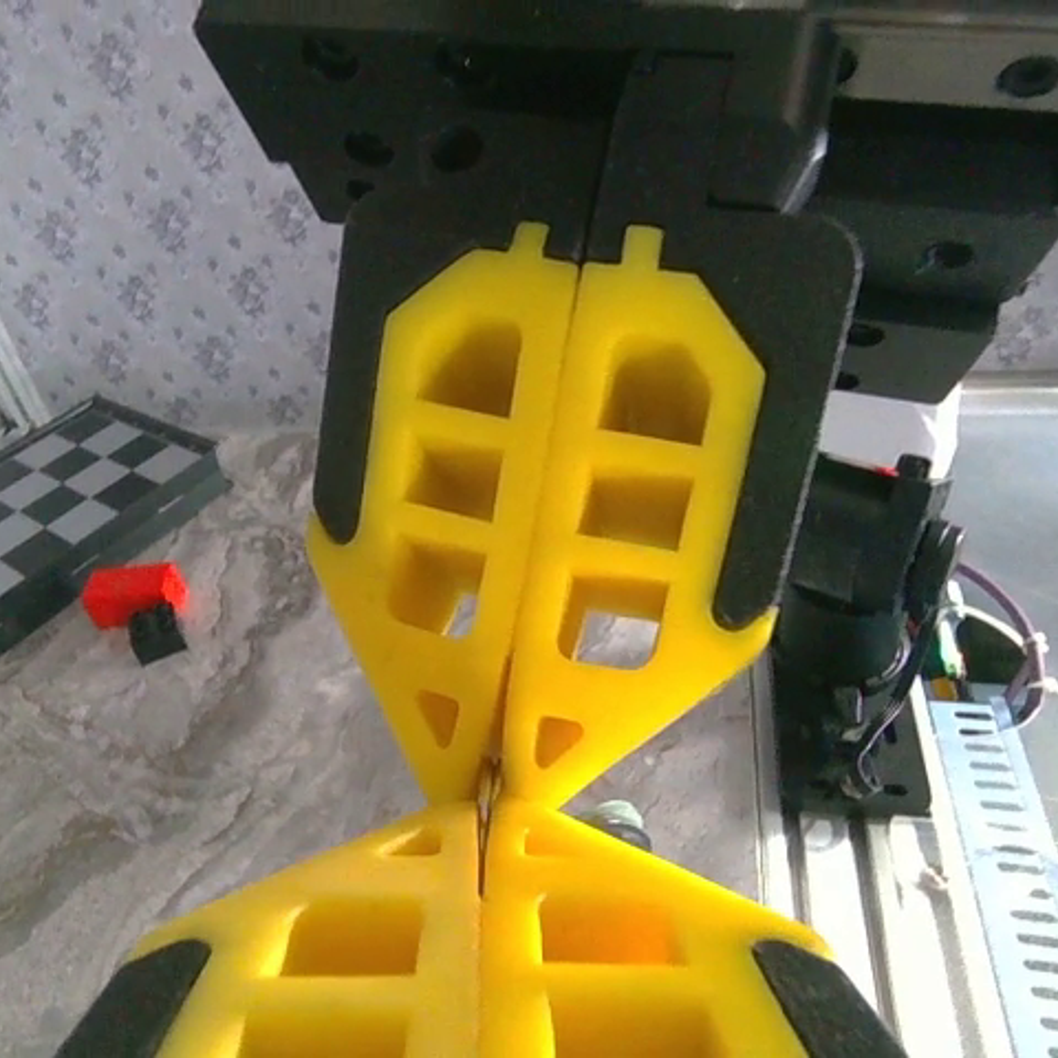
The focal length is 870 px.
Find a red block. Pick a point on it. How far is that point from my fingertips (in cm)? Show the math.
Where the fingertips would meet: pixel (476, 856), depth: about 9.3 cm
Red block: pixel (117, 594), depth: about 58.5 cm
Ahead = object depth - fingertip depth = 58.5 - 9.3 = 49.2 cm
Right of the fingertips: about -23.6 cm
Down from the fingertips: about 0.8 cm
Total distance = sqrt(ahead^2 + right^2 + down^2) = sqrt(49.2^2 + (-23.6)^2 + 0.8^2) = 54.6 cm
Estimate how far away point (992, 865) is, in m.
0.392
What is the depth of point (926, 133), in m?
0.100
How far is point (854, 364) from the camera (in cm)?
13.0
